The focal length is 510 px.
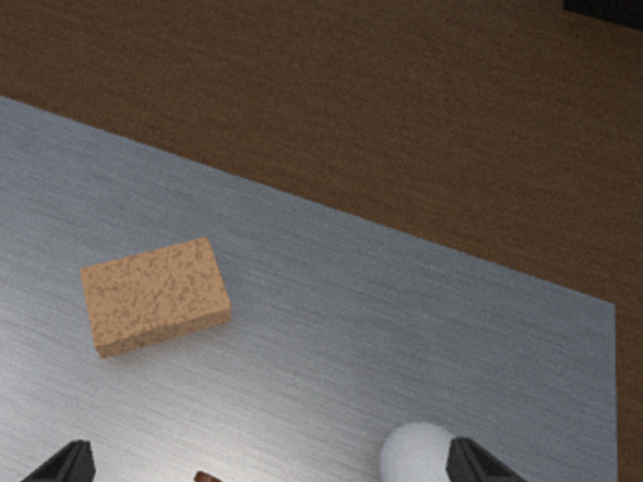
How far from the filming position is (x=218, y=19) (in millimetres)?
2095

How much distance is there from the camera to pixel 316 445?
42.9cm

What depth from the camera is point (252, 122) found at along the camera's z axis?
1.827 meters

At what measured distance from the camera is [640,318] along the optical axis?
5.534ft

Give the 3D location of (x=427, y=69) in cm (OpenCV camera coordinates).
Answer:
(41.3, -69.8, 214.2)

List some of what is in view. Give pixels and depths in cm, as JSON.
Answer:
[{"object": "box", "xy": [154, 296], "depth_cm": 43.3}, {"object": "ball", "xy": [418, 469], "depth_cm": 37.5}]

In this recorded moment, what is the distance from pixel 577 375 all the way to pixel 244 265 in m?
0.326

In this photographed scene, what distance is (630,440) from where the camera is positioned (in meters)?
1.475

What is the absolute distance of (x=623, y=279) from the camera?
5.753ft

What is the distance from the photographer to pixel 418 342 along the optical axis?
49.6 centimetres

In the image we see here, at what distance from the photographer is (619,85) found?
2.284 metres

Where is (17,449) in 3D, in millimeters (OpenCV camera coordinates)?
(-241, 165, 380)
